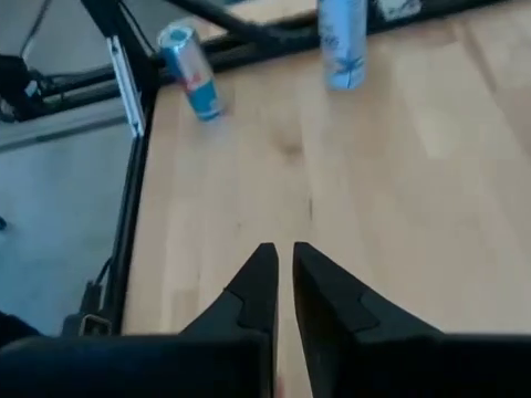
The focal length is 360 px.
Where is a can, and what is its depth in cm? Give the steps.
Pixel: (178, 39)
Edges: (169, 24), (215, 116)
Apparent size = sqrt((215 - 169)**2 + (116 - 24)**2) = 103 px
Actual size ~ 13.7 cm
Depth = focal length * actual size / apparent size = 360 * 13.7 / 103 = 47.9 cm
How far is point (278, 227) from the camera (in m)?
0.43
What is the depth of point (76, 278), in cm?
155.6
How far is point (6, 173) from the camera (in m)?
2.08
